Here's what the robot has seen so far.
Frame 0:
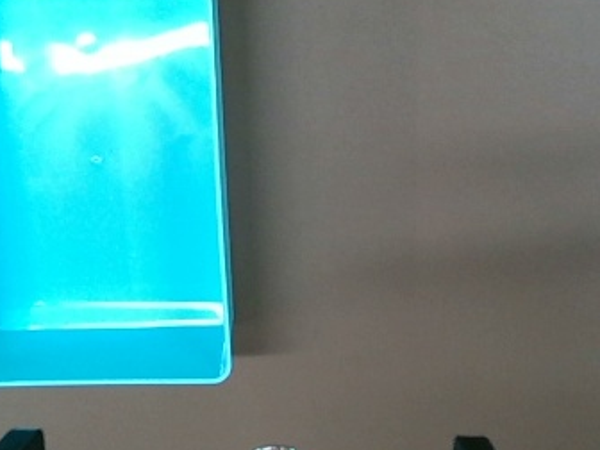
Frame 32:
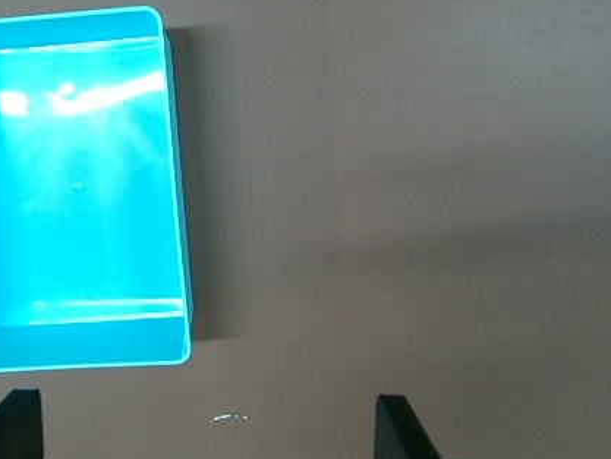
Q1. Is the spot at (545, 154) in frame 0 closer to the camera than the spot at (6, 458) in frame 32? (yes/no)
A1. no

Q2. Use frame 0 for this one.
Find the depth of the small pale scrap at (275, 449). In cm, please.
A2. about 65.2 centimeters

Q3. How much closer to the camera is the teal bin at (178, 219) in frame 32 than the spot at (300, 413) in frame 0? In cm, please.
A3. 12.1 centimeters

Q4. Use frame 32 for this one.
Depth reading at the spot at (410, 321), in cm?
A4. about 64.4 centimeters

